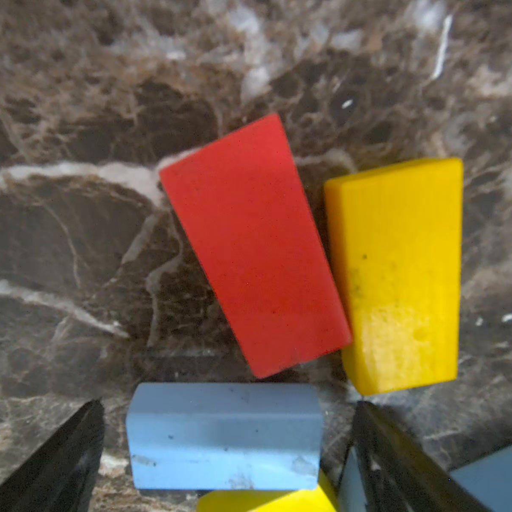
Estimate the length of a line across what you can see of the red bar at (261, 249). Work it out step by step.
Real span ≈ 2.9 cm
Edges: (204, 273), (316, 227)
Span in pixels = √((316 − 204)² + (273 − 227)²) = 121 px
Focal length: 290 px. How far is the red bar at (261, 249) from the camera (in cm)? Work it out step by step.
Distance from the camera = focal length × real span ÷ span in pixels = 290 × 2.9 ÷ 121 = 7.0 cm
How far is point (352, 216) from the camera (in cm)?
6.9
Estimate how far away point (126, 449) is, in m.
0.109
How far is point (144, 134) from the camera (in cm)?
7.7
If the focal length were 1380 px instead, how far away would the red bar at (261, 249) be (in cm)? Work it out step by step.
Distance from the camera = focal length × real span ÷ span in pixels = 1380 × 2.9 ÷ 121 = 33.1 cm
